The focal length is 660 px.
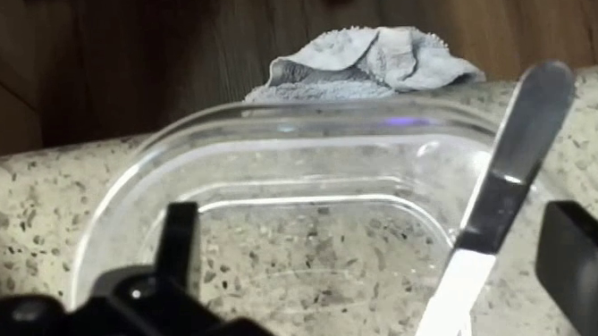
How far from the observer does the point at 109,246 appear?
205mm

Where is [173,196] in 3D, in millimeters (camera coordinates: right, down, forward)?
(-41, 9, 210)

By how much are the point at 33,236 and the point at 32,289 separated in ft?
0.055

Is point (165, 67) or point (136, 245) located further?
point (165, 67)

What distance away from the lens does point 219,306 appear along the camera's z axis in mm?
208

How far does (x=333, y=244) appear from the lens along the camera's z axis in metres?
0.216

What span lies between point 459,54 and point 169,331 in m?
1.107

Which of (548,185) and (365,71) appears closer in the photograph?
(548,185)

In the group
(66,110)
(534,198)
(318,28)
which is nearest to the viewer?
(534,198)

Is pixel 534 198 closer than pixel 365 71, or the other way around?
pixel 534 198

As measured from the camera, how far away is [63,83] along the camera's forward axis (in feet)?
3.369

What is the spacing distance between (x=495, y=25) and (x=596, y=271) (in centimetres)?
109.0

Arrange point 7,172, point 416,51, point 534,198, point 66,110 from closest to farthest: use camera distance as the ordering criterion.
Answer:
point 7,172 → point 534,198 → point 416,51 → point 66,110

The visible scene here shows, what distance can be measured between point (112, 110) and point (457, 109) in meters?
0.887

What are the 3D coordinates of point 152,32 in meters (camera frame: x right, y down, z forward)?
(-0.242, -0.223, 1.063)

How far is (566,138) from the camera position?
0.760ft

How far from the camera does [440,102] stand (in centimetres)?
22.9

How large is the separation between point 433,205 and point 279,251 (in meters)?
0.054

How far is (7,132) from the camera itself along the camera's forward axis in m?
0.747

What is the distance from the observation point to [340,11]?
1121 millimetres

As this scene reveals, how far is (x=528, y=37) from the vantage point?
116.8 cm

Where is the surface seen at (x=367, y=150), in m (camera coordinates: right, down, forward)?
(0.023, -0.006, 0.222)

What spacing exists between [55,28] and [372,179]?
94.2 cm
